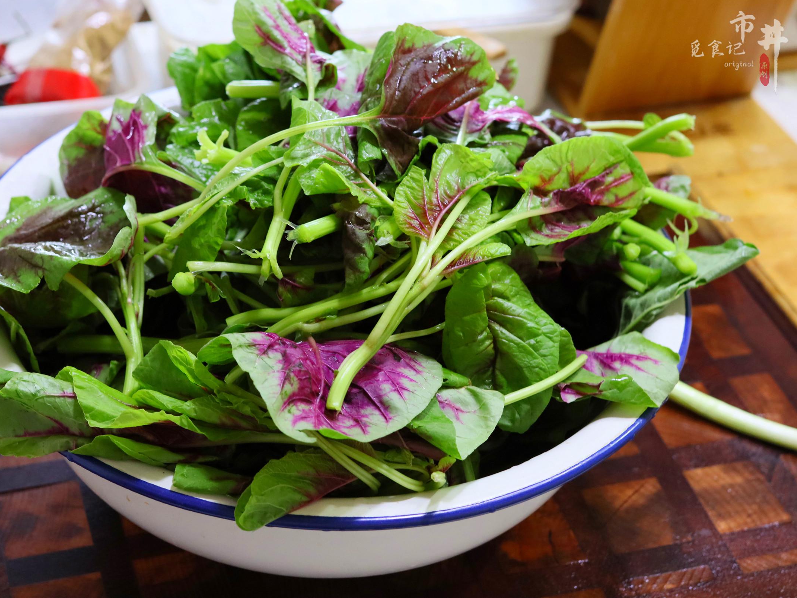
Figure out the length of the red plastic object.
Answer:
2.5 in
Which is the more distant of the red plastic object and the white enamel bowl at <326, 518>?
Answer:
the red plastic object
